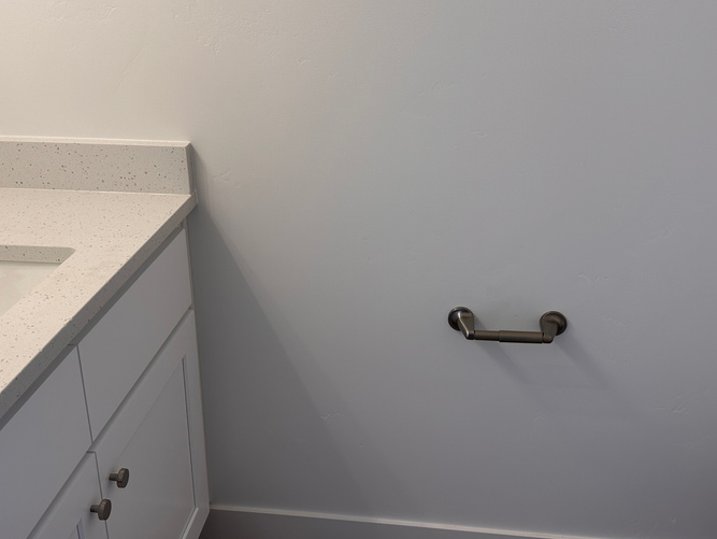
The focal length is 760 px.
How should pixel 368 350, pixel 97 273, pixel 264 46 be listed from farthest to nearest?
pixel 368 350 → pixel 264 46 → pixel 97 273

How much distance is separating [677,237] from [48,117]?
3.85 ft

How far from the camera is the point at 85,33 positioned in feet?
4.33

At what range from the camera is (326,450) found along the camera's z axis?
165cm

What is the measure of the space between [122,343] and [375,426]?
64cm

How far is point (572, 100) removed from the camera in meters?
1.29

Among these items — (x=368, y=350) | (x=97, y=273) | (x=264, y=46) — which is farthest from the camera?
(x=368, y=350)

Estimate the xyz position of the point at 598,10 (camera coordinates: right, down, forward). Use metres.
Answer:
(0.39, -0.42, 1.23)

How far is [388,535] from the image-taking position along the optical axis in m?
1.73

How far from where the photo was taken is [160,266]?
130cm

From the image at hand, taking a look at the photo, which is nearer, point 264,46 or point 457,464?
point 264,46

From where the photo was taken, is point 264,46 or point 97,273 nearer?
point 97,273

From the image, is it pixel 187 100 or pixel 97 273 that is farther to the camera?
pixel 187 100

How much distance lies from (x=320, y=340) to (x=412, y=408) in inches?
9.5

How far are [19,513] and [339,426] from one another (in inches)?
32.0

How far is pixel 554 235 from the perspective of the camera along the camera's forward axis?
1.40 metres

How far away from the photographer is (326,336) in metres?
1.53

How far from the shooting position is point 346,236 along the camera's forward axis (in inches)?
56.5

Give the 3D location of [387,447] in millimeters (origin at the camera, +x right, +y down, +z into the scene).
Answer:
(62, 376, 1631)

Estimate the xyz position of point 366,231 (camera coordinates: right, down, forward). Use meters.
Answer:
(0.01, -0.07, 1.43)

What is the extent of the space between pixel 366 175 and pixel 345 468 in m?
0.67

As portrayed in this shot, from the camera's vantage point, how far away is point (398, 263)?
4.76 feet

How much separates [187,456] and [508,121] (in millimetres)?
900
